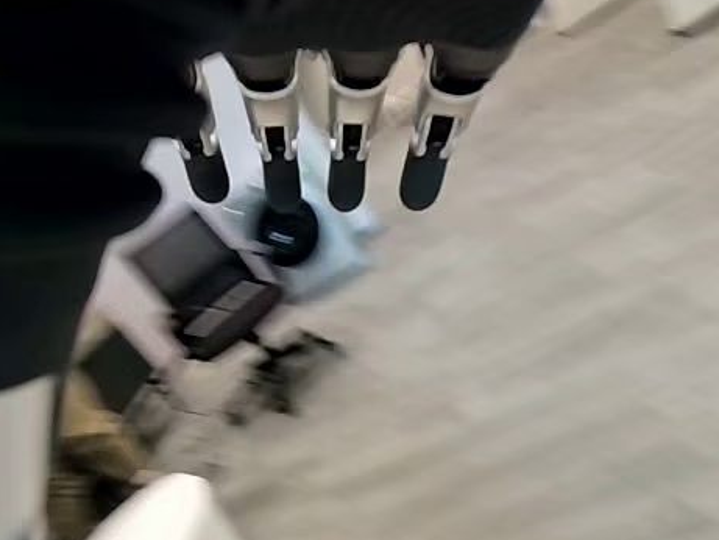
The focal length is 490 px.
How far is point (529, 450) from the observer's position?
1168 millimetres

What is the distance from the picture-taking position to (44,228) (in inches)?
2.66

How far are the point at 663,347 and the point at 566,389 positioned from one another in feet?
0.731

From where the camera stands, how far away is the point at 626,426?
3.645ft

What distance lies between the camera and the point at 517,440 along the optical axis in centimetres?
120.0

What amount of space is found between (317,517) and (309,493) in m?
0.077

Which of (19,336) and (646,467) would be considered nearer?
(19,336)

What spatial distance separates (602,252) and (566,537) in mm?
802

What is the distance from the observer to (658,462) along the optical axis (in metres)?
1.034

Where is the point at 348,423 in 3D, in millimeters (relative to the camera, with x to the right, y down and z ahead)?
(-35, 458, 1469)

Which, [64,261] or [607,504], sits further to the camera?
[607,504]

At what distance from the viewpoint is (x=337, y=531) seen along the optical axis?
4.037 feet

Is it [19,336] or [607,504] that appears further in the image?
[607,504]

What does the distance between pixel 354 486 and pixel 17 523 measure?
4.289 feet

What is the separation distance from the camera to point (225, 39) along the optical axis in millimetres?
62

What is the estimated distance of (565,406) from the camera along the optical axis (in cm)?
120.6

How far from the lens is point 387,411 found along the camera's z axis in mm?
1435

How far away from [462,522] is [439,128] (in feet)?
3.776

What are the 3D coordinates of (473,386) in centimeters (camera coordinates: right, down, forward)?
(30.0, 31.3, 137.0)

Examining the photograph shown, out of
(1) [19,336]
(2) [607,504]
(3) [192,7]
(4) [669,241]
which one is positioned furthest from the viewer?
(4) [669,241]

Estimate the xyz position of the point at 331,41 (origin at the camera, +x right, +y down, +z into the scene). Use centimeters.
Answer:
(-0.5, -3.7, 8.1)

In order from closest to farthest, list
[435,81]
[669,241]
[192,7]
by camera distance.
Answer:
[192,7] < [435,81] < [669,241]

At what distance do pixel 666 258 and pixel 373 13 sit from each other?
1522mm
